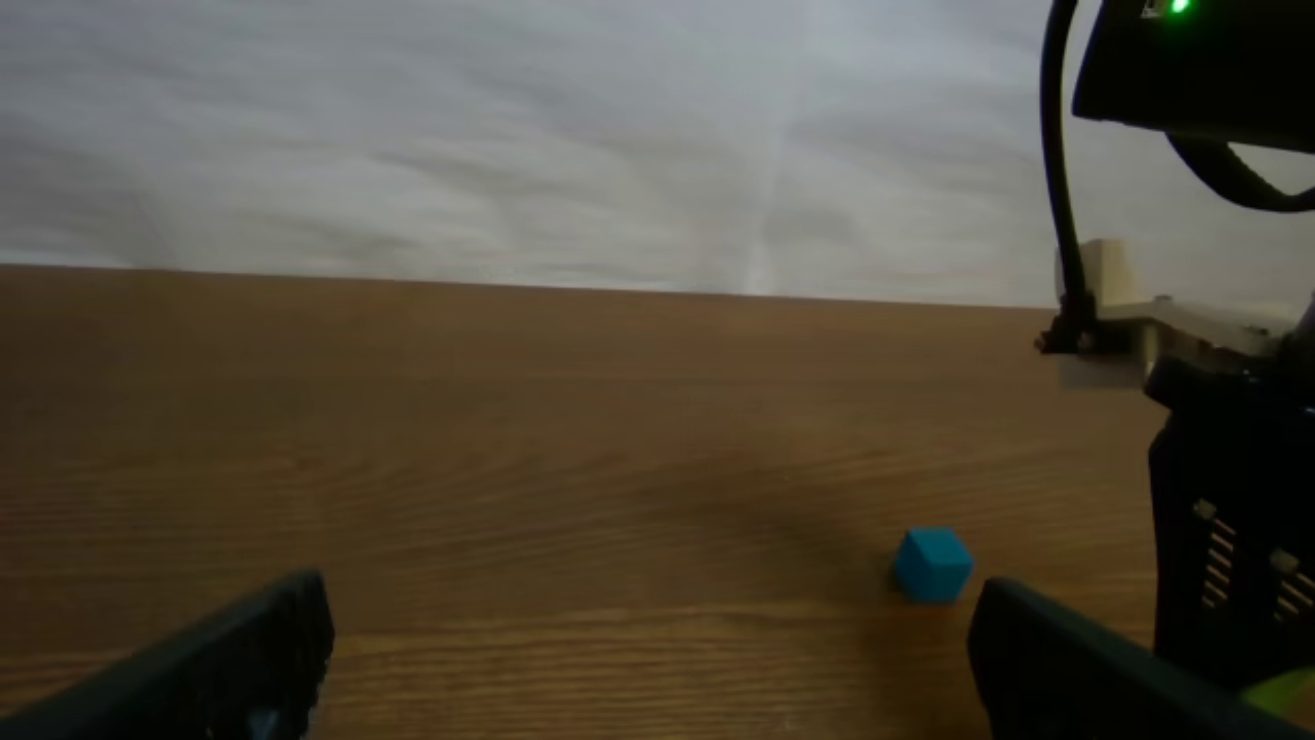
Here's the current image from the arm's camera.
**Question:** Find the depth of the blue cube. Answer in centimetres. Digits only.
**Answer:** 33.6

